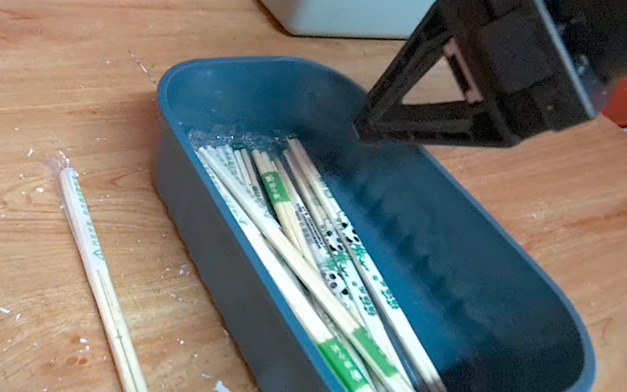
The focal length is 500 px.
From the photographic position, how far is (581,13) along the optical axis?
0.781 feet

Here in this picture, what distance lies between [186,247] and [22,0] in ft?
0.910

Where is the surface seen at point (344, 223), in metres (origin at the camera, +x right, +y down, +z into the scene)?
(0.016, 0.017, 0.358)

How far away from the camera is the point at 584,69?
236 millimetres

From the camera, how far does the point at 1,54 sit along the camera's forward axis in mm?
337

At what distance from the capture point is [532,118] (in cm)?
25.0

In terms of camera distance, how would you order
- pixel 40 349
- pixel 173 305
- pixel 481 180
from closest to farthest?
pixel 40 349
pixel 173 305
pixel 481 180

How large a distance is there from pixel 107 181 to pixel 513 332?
0.808ft

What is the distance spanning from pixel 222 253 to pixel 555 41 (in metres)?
0.159

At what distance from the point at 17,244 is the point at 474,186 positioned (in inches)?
14.66

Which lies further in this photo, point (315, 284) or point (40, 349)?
point (315, 284)

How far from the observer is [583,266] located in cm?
46.9

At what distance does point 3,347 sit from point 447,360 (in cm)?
24.9

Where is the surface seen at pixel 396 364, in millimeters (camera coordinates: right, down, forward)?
(40, 87, 303)

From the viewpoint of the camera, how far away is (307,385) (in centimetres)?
22.0

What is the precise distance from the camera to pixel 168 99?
299 mm

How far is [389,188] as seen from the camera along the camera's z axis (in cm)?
37.1

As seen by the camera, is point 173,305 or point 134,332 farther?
point 173,305

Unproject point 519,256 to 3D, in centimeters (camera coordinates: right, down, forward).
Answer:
(10.3, 3.2, 32.1)

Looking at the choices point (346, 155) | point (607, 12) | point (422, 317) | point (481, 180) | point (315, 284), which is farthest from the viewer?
point (481, 180)

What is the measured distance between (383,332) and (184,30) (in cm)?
31.2

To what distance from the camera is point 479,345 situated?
0.336 m
